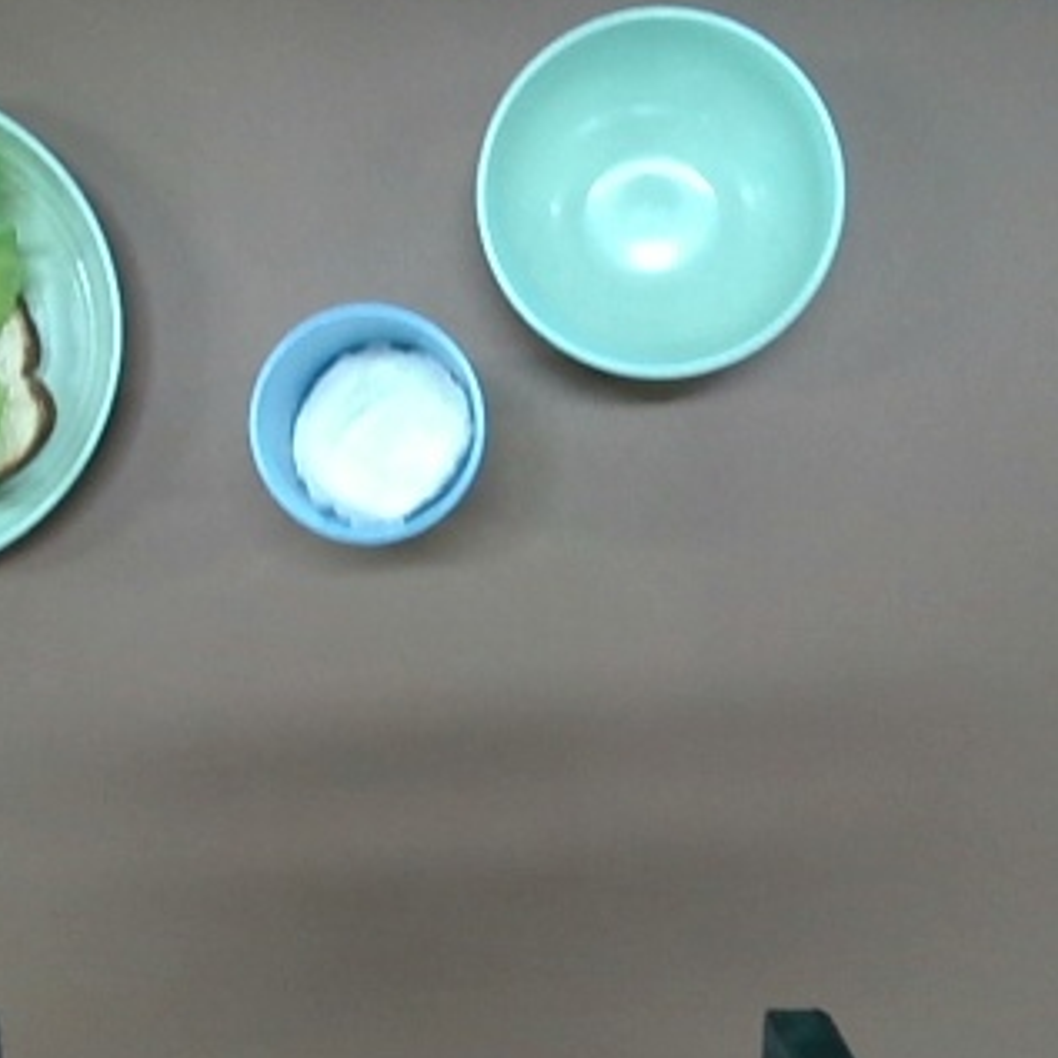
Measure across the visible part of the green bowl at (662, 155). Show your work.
Physical span ≈ 13.4 cm
Opposite edges: (478, 193), (842, 193)
Apparent span = 842 - 478 = 364 px
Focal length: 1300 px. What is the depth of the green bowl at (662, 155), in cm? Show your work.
Depth = focal length · physical span / apparent span = 1300 · 13.4 / 364 = 47.9 cm
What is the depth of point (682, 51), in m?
0.484
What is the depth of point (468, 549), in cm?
53.7
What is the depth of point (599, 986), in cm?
54.4
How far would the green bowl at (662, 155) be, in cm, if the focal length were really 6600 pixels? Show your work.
Depth = focal length · physical span / apparent span = 6600 · 13.4 / 364 = 243.0 cm
